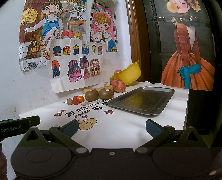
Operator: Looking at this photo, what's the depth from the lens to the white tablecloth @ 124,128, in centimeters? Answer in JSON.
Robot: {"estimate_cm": 24.3}
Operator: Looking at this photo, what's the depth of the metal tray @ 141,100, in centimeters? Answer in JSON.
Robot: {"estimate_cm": 40.2}
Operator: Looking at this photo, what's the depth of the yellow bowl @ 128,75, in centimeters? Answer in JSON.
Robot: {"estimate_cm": 57.5}
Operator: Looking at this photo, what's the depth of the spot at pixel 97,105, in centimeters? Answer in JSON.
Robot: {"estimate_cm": 39.3}
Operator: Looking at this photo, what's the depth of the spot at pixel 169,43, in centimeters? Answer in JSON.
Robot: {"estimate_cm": 73.5}
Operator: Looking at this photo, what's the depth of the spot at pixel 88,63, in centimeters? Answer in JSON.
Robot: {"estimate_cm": 53.7}
